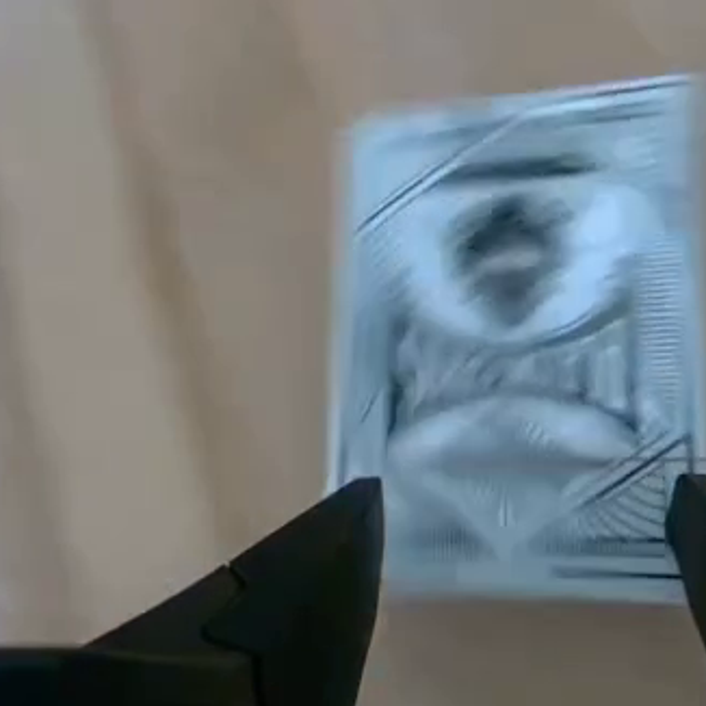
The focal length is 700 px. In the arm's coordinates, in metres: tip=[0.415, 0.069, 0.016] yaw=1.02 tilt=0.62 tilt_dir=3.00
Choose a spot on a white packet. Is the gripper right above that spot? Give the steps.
White packet: pixel (516, 332)
Spot straight below the gripper: (533, 503)
Offset right in the image ≈ -0.002 m
Offset up in the image ≈ 0.028 m
Image right, in the arm's axes = (cos(yaw), sin(yaw)) = (cos(1.02), sin(1.02)) = (0.523, 0.852)
Image up, in the arm's axes = (-sin(yaw), cos(yaw)) = (-0.852, 0.523)
Move = offset right × image right + offset up × image up = -0.002 × (0.523, 0.852) + 0.028 × (-0.852, 0.523) = (-0.025, 0.013) m
Target = tip + move = (0.415, 0.069) + (-0.025, 0.013) = (0.390, 0.082) m
Length of the move = √((-0.025)² + 0.013²) = 0.028 m
Lined up (within 0.02 m)? 0.028 ≥ 0.02, so no
